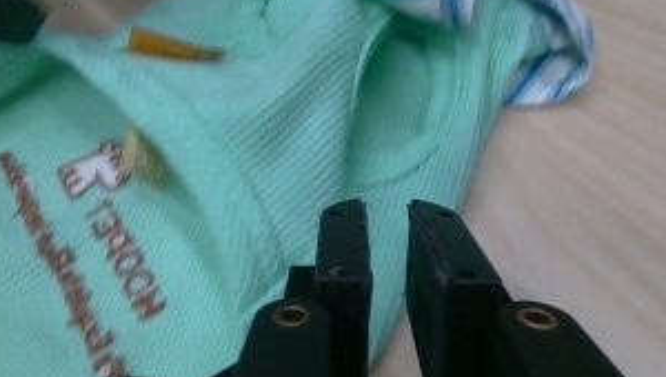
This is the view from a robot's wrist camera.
Query: Pixel (629, 156) vs pixel (236, 107): how much deeper into the scene is the first?
A) 33 mm B) 16 mm
Result: A
Query: Pixel (85, 3) vs pixel (123, 298): how much deeper into the scene is the first?
A) 144 mm B) 42 mm C) 23 mm D) 78 mm
Result: D
Query: Pixel (380, 12) vs pixel (442, 322): how much deeper into the scene is the first?
A) 9 mm B) 40 mm C) 19 mm D) 86 mm
Result: D
Query: distance from camera to pixel (105, 309)?
A) 61 mm B) 131 mm C) 278 mm
Result: B
